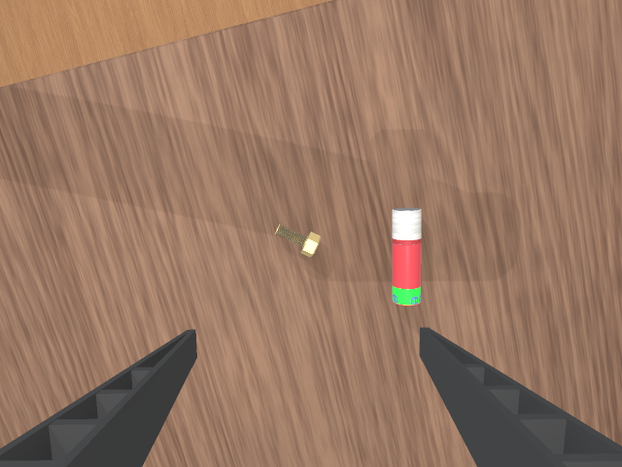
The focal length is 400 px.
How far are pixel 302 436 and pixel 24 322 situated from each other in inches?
9.56

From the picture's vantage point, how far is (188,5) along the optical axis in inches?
37.89

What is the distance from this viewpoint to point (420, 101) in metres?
0.286

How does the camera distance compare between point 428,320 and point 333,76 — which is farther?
point 428,320

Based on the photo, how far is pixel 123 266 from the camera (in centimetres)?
30.8

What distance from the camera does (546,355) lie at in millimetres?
318

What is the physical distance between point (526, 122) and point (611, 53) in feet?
0.240

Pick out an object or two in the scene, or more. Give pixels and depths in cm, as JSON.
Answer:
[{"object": "battery", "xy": [406, 256], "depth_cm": 28.4}, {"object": "bolt", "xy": [300, 239], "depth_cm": 29.3}]

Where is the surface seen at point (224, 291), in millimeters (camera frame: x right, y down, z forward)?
(-67, 45, 311)

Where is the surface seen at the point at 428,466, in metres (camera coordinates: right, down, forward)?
(0.099, 0.197, 0.335)

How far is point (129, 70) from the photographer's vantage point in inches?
11.19

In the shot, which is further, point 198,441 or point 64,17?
point 64,17

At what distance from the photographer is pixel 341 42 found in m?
0.280

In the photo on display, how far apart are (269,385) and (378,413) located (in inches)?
3.66

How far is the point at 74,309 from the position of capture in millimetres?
314

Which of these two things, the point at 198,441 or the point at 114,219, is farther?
the point at 198,441

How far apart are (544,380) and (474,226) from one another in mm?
142

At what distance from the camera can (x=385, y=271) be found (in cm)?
30.7
